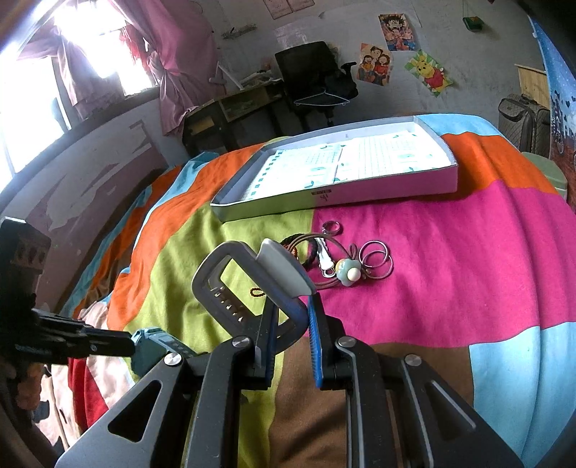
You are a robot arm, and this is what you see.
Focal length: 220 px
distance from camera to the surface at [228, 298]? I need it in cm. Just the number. 11.9
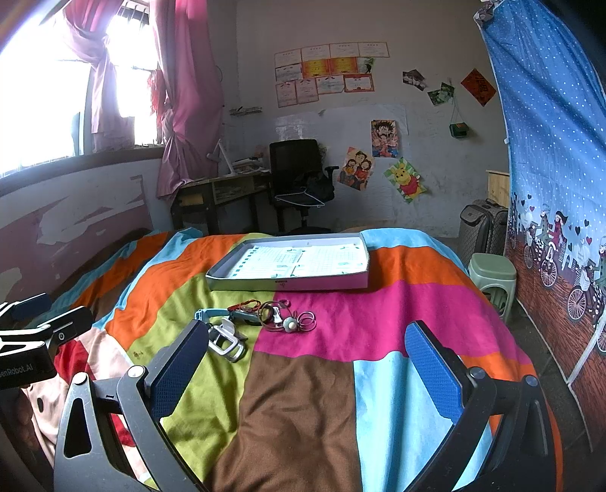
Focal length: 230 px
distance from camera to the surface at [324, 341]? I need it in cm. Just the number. 32.7
